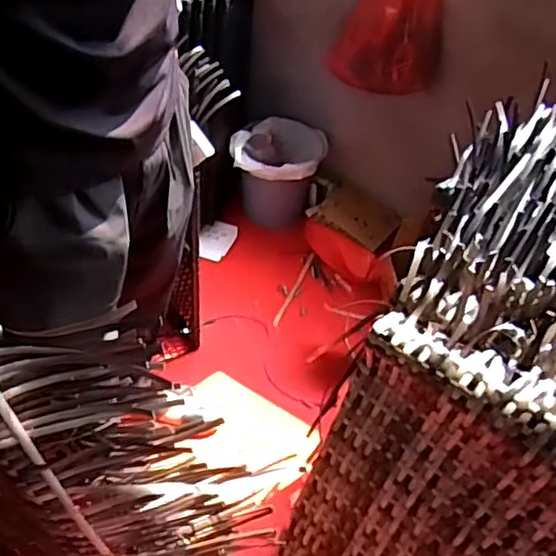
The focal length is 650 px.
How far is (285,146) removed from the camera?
1868mm

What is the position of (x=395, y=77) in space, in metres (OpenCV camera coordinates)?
(0.279, -0.476, 1.549)

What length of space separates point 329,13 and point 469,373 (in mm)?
1205

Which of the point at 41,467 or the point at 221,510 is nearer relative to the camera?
the point at 41,467

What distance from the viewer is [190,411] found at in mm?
1422

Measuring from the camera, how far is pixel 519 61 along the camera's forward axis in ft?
4.813

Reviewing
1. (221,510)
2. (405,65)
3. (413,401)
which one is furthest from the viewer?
(405,65)

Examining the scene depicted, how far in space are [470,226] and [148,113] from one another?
45.8cm

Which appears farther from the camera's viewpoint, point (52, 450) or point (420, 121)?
point (420, 121)

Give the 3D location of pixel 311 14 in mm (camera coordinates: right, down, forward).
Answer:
(86, -686, 1688)

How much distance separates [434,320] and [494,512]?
0.242 m

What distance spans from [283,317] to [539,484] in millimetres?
963

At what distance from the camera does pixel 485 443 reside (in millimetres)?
772

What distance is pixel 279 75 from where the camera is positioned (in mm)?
1815

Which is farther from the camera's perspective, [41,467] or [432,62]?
[432,62]

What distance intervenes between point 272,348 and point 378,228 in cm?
48.3

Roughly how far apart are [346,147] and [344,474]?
1.092 m

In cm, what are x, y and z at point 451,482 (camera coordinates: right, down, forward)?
(21.7, 25.6, 81.9)

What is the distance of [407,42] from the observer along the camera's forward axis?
1480 mm

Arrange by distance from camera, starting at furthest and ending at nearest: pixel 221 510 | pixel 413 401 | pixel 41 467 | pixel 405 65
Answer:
1. pixel 405 65
2. pixel 413 401
3. pixel 221 510
4. pixel 41 467

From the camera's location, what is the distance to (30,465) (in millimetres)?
597

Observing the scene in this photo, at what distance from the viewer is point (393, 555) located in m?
0.903

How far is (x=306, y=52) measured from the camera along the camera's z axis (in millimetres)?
1748
